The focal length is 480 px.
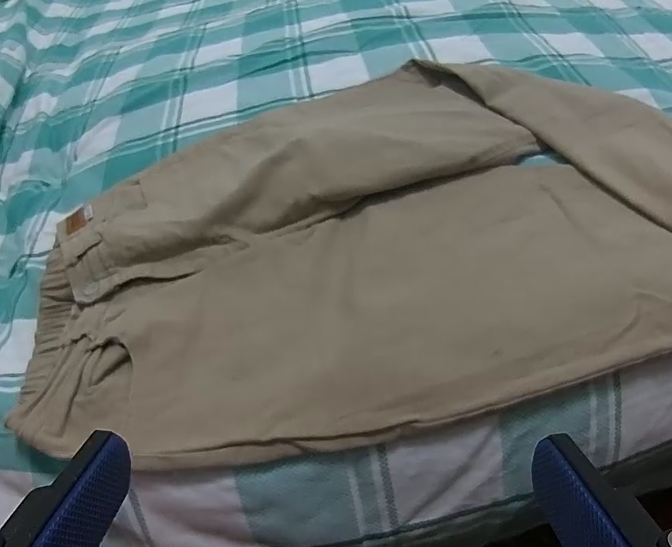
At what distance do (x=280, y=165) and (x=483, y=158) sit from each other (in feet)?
0.641

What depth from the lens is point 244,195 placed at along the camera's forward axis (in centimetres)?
44.4

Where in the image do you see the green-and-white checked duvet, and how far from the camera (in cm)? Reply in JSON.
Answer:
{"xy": [217, 12], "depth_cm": 86.9}

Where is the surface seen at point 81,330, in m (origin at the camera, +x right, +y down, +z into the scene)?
(-0.215, 0.046, 0.368)

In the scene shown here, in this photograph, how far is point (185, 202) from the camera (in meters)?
0.463

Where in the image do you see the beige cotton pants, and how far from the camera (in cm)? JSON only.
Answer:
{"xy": [335, 280], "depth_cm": 38.8}

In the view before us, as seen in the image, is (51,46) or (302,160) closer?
(302,160)

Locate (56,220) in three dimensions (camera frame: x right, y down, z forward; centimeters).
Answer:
(-34.1, -6.8, 52.5)

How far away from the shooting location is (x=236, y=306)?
1.257ft

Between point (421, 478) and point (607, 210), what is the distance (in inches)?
11.33

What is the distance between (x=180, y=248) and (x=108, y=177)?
21.8 centimetres

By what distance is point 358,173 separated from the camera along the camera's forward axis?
0.441 meters

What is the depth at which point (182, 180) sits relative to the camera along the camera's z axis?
518mm

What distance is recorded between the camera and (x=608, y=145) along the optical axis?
43.7cm

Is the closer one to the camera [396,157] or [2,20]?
[396,157]

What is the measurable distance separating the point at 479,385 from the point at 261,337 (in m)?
0.162

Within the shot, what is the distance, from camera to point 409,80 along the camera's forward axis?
22.35 inches

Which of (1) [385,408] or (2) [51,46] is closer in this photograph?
(1) [385,408]

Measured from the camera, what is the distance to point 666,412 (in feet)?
0.969
